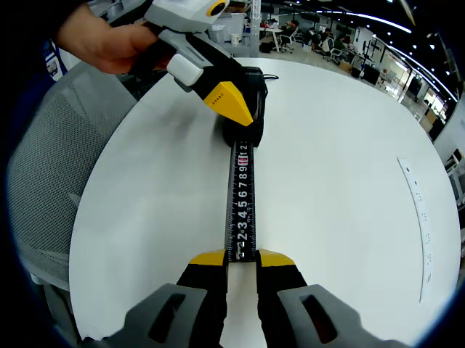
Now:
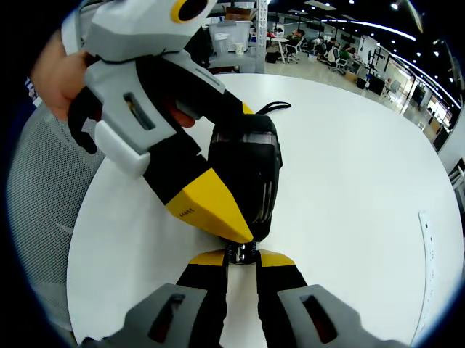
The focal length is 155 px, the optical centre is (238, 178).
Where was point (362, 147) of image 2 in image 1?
[339, 107]
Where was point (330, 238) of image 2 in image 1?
[312, 154]
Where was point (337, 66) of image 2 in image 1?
[332, 56]
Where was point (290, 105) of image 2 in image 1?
[278, 77]
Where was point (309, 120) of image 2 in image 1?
[293, 88]
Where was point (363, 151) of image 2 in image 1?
[340, 109]
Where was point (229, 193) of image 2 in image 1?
[237, 91]
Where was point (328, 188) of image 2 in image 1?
[307, 125]
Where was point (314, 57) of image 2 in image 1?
[308, 47]
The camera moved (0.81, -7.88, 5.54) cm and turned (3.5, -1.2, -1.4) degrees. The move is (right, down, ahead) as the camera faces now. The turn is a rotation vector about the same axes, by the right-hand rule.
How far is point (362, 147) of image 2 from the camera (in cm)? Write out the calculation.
In image 1: (339, 107)
Lens distortion: too large to triangulate
Depth by eye ~ 20.4 cm
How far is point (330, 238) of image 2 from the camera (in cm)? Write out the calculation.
In image 1: (312, 154)
Lens distortion: too large to triangulate
Depth by eye ~ 12.8 cm
